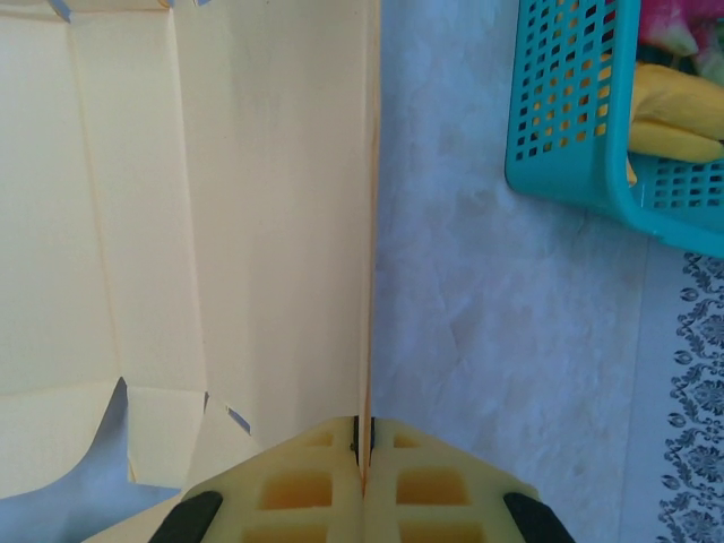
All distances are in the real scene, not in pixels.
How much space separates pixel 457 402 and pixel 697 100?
0.284 meters

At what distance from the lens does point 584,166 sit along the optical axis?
0.253m

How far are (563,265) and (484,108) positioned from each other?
15.1 cm

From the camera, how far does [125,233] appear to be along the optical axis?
0.619ft

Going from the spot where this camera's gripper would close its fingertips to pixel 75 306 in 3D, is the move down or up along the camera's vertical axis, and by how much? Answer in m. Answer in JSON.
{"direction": "up", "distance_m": 0.023}

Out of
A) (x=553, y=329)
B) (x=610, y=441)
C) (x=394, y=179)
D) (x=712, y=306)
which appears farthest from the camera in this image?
(x=610, y=441)

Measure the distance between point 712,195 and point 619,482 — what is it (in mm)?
290

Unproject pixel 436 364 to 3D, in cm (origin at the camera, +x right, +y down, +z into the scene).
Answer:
(5.1, 6.1, 30.7)

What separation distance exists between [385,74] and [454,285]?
14.5 centimetres

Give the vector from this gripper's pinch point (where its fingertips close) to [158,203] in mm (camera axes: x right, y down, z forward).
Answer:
(-87, -67, 95)

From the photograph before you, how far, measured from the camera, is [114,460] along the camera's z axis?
0.203m

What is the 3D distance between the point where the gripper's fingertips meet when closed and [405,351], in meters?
0.201

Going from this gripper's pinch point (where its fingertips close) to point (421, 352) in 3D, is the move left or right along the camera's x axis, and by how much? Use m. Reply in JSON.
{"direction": "right", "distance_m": 0.039}

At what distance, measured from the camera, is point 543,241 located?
36.1cm

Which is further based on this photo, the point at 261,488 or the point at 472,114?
the point at 472,114

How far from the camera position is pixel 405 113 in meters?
0.282

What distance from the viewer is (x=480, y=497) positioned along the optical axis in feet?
0.204

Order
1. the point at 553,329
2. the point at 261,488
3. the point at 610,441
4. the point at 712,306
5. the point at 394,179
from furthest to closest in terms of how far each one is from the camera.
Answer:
the point at 610,441
the point at 712,306
the point at 553,329
the point at 394,179
the point at 261,488

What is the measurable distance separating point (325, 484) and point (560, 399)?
370 mm

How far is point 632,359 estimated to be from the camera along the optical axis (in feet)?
1.464

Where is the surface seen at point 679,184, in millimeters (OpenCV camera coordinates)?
(292, -84, 405)

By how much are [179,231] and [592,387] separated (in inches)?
15.15

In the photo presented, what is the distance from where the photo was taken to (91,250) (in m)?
0.186

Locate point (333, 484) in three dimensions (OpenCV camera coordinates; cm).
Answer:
(-0.4, 3.2, 6.7)

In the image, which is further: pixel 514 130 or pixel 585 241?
pixel 585 241

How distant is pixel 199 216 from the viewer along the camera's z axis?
0.626 feet

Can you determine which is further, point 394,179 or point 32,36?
point 394,179
